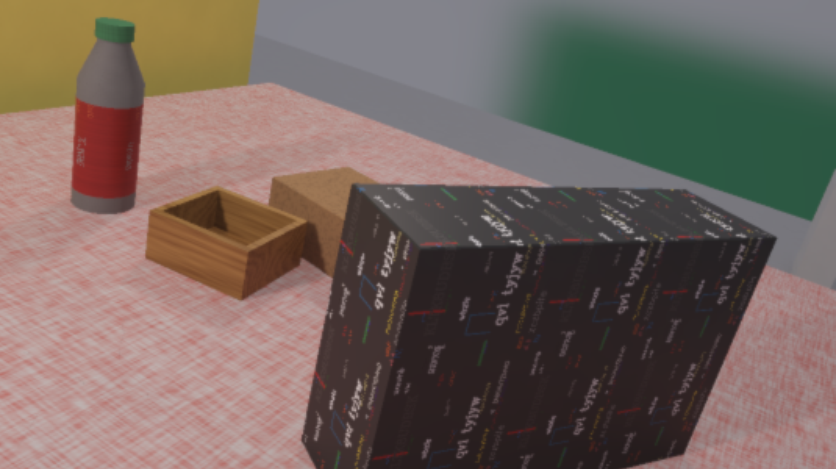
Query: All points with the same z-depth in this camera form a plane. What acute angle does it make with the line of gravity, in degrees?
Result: approx. 23°
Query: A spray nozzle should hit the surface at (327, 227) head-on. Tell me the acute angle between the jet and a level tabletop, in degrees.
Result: approx. 0°
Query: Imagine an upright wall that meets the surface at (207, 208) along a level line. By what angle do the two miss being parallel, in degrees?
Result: approx. 0°
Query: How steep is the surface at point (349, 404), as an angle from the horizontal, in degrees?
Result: approx. 90°
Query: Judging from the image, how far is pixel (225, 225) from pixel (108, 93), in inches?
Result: approx. 5.6 inches
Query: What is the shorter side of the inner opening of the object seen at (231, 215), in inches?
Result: approx. 2.7 inches
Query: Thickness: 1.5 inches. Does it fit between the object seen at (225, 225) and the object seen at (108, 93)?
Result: yes
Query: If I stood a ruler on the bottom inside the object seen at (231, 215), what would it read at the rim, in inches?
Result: approx. 1.4 inches
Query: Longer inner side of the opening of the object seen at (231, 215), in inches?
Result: approx. 3.1 inches
